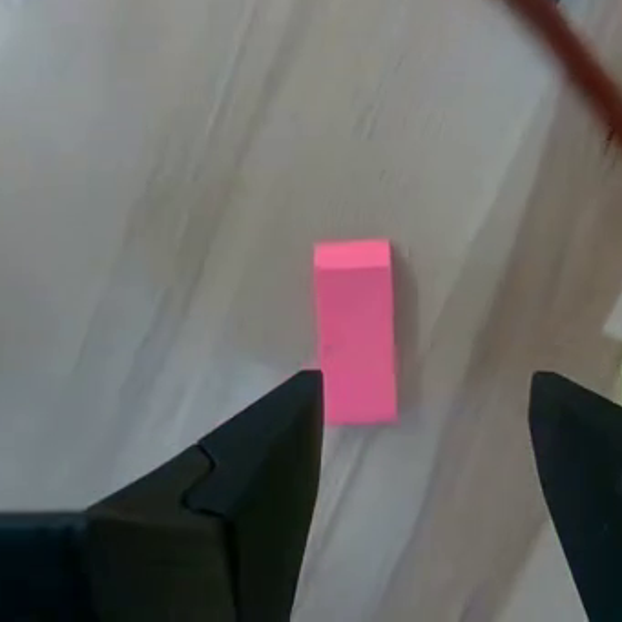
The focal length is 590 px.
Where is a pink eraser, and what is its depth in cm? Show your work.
Location: (352, 263)
Endpoints: (351, 241), (360, 423)
Size in the image = √((360 - 351)² + (423 - 241)²) = 182 px
Real size ≈ 5.0 cm
Depth = focal length · real size / size in the image = 590 · 5.0 / 182 = 16.2 cm
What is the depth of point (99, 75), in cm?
15.4
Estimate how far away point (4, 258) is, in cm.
16.1
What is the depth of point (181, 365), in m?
0.166
